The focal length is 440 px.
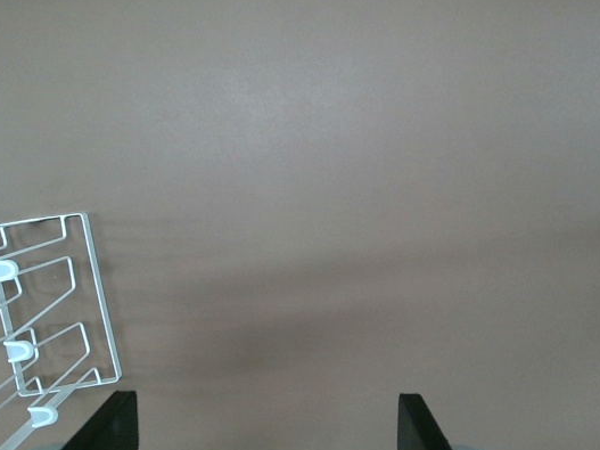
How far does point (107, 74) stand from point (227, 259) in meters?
0.267

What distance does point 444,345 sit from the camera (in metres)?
0.589

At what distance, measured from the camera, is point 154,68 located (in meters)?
0.534

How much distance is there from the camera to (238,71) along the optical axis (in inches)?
21.17

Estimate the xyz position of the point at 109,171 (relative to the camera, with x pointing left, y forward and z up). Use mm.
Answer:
(237, 548, 66)

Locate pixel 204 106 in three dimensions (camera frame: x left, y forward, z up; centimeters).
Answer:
(11.7, 54.2, 14.5)

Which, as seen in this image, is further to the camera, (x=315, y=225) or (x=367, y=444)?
(x=367, y=444)

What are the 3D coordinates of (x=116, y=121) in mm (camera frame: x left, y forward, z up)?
(225, 541, 127)

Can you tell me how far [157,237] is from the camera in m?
0.560

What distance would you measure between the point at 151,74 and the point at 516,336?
58.0 cm

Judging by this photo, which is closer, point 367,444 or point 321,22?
point 321,22

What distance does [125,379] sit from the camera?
583mm

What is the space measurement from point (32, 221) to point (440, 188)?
51.7 centimetres

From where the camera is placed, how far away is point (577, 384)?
1.976ft

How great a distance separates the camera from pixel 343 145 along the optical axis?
1.813ft

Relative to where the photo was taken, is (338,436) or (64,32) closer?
(64,32)

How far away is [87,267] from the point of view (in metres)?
0.561

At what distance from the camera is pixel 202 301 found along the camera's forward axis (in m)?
0.572

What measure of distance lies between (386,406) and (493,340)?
17.0 cm

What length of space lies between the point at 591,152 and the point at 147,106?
56.2 centimetres

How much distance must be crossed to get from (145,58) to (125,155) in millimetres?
119
